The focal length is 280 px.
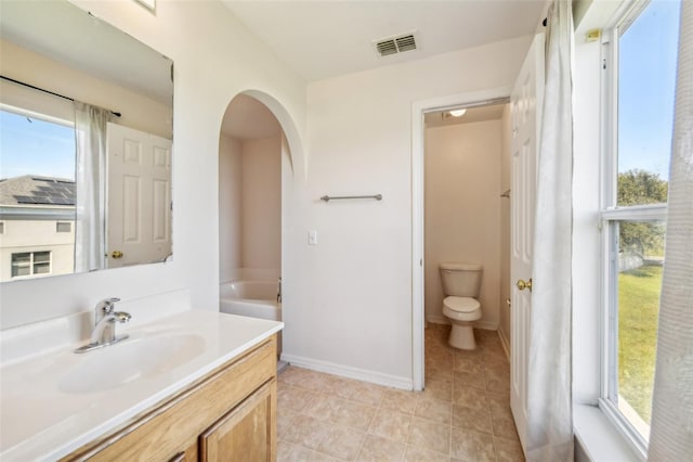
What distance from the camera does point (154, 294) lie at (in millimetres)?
1174

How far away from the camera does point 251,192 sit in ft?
11.9

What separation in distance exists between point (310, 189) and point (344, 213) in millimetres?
370

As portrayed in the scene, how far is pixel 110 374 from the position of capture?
89cm

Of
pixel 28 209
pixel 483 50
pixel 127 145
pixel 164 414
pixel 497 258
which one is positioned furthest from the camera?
pixel 497 258

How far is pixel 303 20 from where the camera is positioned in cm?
163

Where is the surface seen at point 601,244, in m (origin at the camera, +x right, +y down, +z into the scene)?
(1.06, 0.06, 1.16)

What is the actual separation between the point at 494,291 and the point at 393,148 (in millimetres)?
2160

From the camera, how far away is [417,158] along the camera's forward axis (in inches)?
79.5

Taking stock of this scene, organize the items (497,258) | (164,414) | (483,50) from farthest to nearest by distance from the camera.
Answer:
(497,258) → (483,50) → (164,414)

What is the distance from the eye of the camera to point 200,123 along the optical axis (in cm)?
138

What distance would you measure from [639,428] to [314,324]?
6.14 feet

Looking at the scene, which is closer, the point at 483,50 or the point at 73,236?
the point at 73,236

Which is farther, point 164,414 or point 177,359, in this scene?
point 177,359

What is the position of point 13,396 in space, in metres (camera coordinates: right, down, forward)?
(-0.76, 0.38, 0.64)

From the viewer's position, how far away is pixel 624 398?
1.09m

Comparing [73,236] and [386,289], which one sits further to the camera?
[386,289]

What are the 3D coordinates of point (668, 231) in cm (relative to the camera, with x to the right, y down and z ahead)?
(58, 0, 51)

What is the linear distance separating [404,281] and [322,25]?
1743mm

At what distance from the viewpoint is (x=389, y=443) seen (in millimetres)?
1538

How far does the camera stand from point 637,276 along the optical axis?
39.6 inches

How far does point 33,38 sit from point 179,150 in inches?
20.2

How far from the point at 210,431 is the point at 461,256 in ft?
10.0
